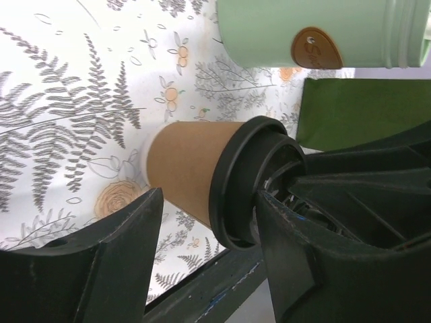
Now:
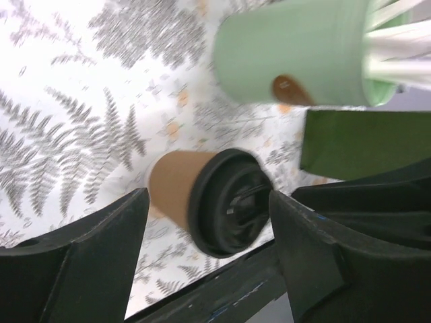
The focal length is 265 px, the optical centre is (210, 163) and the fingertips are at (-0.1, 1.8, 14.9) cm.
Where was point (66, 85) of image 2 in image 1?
[31, 27]
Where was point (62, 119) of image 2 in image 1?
[28, 76]
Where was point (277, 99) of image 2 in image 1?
[292, 60]
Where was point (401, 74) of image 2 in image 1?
out of view
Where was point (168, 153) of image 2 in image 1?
[167, 125]
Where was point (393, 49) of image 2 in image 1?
out of view
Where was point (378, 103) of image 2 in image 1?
[421, 63]
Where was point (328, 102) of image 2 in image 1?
[360, 64]
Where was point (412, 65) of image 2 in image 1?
out of view
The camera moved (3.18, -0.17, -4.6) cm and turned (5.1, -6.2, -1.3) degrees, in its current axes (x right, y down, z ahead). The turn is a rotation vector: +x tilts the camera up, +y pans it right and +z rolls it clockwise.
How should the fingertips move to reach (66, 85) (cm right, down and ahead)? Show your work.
Same point in image 1: (31, 27)
Lens distortion: small
Without the rotation = (31, 27) rotated by (-5.1, 6.2, 1.3) degrees = (78, 59)
Disparity in y = 59 − 85 = -26 px
Pixels from centre = 59 − 163 = -104 px
Depth = (focal length × move down − pixels from centre × move ahead) ÷ disparity = (265 × (-0.17) − (-104) × (-4.6)) ÷ (-26) = (-45.05 − 478.4) ÷ (-26) = -523.45 ÷ (-26) = 20.1 cm
Right of the camera ≈ -11.1 cm
Down from the camera ≈ -6.1 cm
Offset = (right, down, depth) − fingertips = (-11.1, -6.1, 20.1) − (-0.1, 1.8, 14.9) = (-11.0, -7.9, 5.2) cm
Would the fingertips close on that exact spot? no
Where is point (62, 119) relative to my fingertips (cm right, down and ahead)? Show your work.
Same point in image 1: (28, 76)
Lens distortion: small
Without the rotation = (28, 76) rotated by (-5.1, 6.2, 1.3) degrees = (73, 103)
Disparity in y = 103 − 119 = -16 px
Pixels from centre = 103 − 163 = -60 px
Depth = (focal length × move down − pixels from centre × move ahead) ÷ disparity = (265 × (-0.17) − (-60) × (-4.6)) ÷ (-16) = (-45.05 − 276) ÷ (-16) = -321.05 ÷ (-16) = 20.1 cm
Right of the camera ≈ -11.4 cm
Down from the camera ≈ -3.4 cm
Offset = (right, down, depth) − fingertips = (-11.4, -3.4, 20.1) − (-0.1, 1.8, 14.9) = (-11.3, -5.2, 5.2) cm
Would the fingertips close on that exact spot? no
